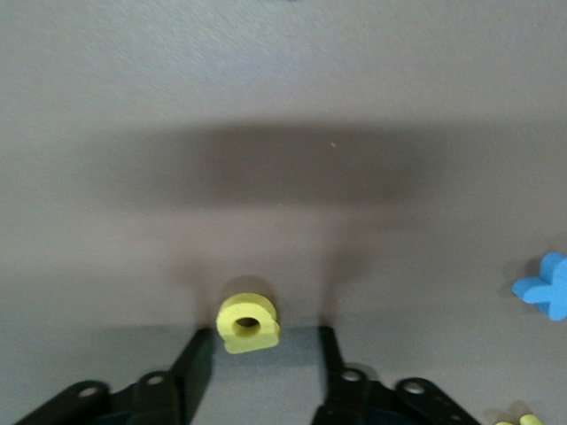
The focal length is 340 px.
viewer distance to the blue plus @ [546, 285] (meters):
0.146
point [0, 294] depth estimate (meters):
0.144
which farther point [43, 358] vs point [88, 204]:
point [43, 358]
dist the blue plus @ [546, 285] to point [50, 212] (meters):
0.206
